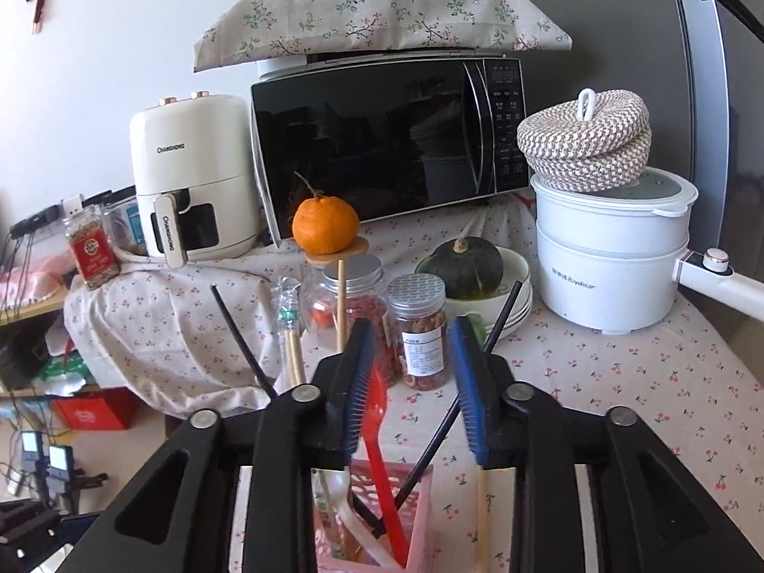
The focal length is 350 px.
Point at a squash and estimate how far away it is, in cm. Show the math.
Location: (325, 223)
Opposite edges: (302, 248), (332, 196)
Size in pixels = √((332 − 302)² + (248 − 196)²) = 60 px
Real size ≈ 7.2 cm
Distance from the camera = focal length × real size / size in pixels = 350 × 7.2 / 60 = 42.0 cm
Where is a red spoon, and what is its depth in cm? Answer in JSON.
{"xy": [375, 408], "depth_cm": 17.5}
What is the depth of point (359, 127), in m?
0.491
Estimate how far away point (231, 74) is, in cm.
66.8
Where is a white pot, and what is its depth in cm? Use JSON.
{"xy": [640, 218], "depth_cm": 30.6}
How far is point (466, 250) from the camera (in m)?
0.428
